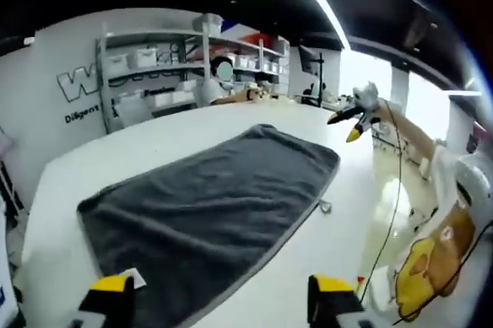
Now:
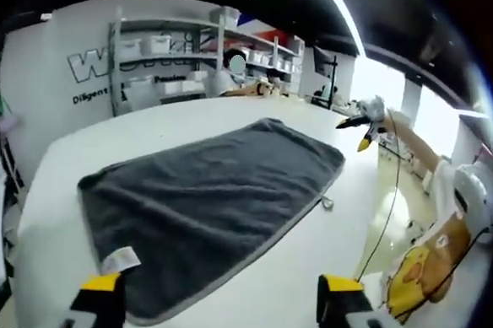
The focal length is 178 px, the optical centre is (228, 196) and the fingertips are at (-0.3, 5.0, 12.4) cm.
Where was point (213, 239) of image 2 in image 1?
[214, 255]
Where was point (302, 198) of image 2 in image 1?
[300, 205]
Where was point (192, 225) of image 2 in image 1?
[194, 243]
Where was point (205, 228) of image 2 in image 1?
[206, 245]
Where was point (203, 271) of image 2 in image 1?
[207, 288]
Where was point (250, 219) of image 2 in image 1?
[249, 232]
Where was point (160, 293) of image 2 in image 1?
[166, 311]
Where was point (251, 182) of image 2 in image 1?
[248, 193]
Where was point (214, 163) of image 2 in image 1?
[211, 177]
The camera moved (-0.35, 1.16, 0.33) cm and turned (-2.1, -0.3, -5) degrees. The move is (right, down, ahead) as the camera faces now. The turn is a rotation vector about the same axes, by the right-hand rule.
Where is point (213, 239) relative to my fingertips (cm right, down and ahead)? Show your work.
Match in image 1: (214, 255)
Lens distortion: small
Without the rotation = (214, 255) rotated by (2.1, 0.3, 5) degrees = (210, 246)
Disparity in y = 246 - 239 = 7 px, too small to triangulate
Depth: about 20.9 cm
Right of the camera = (x - centre x) * depth / focal length = (213 - 228) * 20.9 / 178 = -1.8 cm
Down from the camera = (y - centre y) * depth / focal length = (239 - 196) * 20.9 / 178 = 5.0 cm
From the fingertips = (right, down, depth) - fingertips = (-1.8, 5.0, 20.9) - (-0.3, 5.0, 12.4) = (-1.5, 0.0, 8.5) cm
Is that point where the fingertips would close? no
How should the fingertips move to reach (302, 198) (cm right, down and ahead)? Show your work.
Match in image 1: (300, 205)
Lens distortion: small
Without the rotation = (300, 205) rotated by (2.1, 0.3, 5) degrees = (300, 205)
Disparity in y = 205 - 198 = 7 px, too small to triangulate
Depth: about 29.0 cm
Right of the camera: about 12.8 cm
Down from the camera: about 0.4 cm
From the fingertips = (right, down, depth) - fingertips = (12.8, 0.4, 29.0) - (-0.3, 5.0, 12.4) = (13.1, -4.6, 16.6) cm
Is that point where the fingertips would close? no
